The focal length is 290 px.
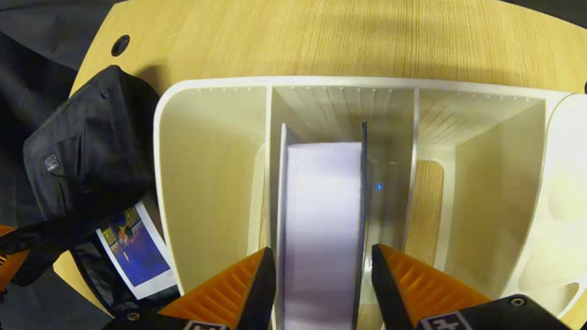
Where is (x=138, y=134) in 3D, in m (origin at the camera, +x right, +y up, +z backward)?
(-0.197, 0.038, -0.315)

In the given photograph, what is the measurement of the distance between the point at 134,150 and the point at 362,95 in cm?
28.5

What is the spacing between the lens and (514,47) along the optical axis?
0.853ft

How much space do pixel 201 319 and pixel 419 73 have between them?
13.36 inches

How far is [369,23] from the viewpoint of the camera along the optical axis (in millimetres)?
316

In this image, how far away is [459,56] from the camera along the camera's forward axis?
28.4cm

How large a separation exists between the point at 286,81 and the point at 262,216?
22.5 centimetres

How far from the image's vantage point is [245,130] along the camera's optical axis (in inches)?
10.67

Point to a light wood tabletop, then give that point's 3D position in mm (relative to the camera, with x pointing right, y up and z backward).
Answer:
(362, 26), at (90, 204, -318)

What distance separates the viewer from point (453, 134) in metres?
0.21

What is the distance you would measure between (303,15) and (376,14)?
0.10 meters

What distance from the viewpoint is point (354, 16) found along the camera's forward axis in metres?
0.32

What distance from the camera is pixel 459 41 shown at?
28.4 centimetres

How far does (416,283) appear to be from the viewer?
0.10 meters

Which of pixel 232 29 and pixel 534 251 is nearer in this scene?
pixel 534 251

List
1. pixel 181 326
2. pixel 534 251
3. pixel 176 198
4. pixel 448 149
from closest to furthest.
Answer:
pixel 181 326
pixel 534 251
pixel 176 198
pixel 448 149

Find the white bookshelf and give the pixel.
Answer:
(206,165)

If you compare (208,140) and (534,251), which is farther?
(208,140)

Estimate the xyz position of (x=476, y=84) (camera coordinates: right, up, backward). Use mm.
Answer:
(93, 44, -115)

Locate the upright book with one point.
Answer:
[321,252]
